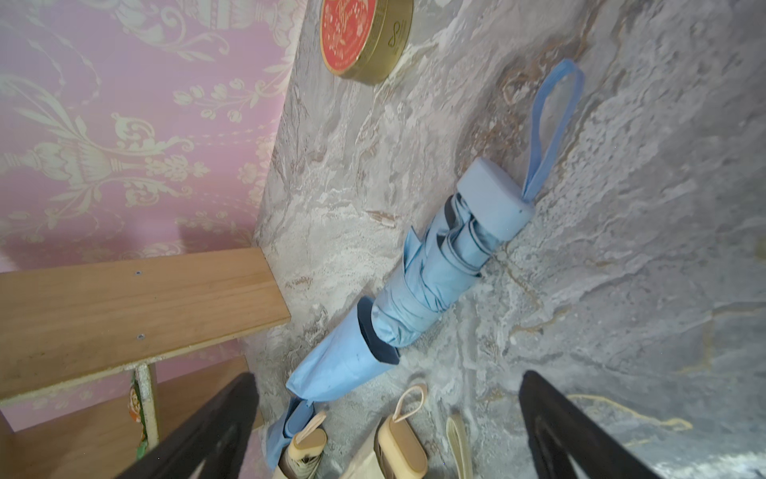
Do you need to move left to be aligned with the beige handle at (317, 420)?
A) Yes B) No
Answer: A) Yes
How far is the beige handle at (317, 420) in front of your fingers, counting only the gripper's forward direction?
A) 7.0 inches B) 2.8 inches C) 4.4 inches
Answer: A) 7.0 inches
